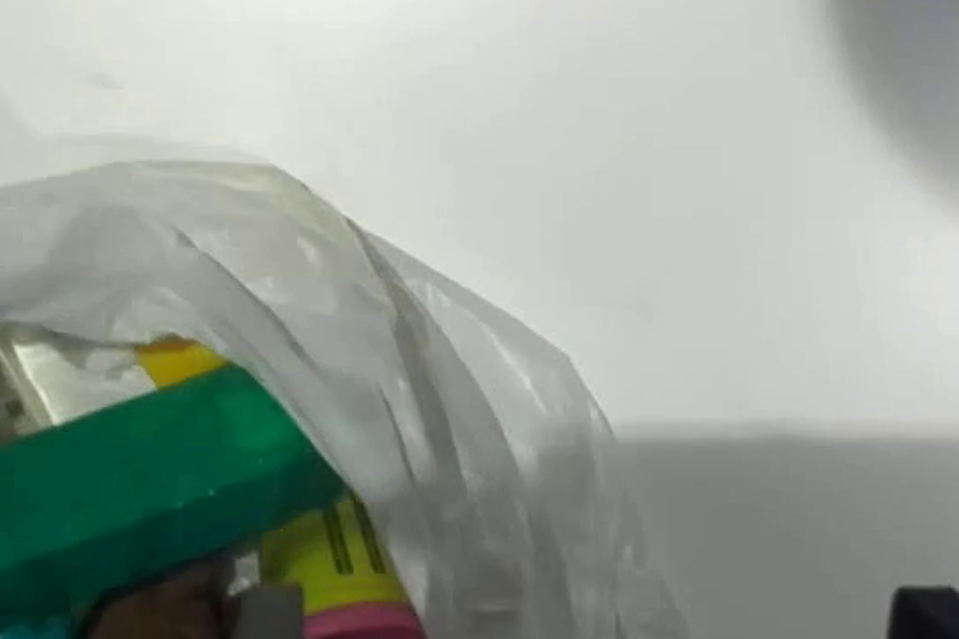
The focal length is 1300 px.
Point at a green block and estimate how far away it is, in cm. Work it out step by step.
Position in the image: (137, 489)
Edges: (92, 414), (149, 578)
Apparent size = sqrt((149 - 92)**2 + (578 - 414)**2) = 174 px
Real size ~ 4.6 cm
Distance from the camera = focal length * real size / apparent size = 1300 * 4.6 / 174 = 34.4 cm
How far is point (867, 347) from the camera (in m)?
0.378
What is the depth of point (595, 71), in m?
0.363
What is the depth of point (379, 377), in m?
0.352
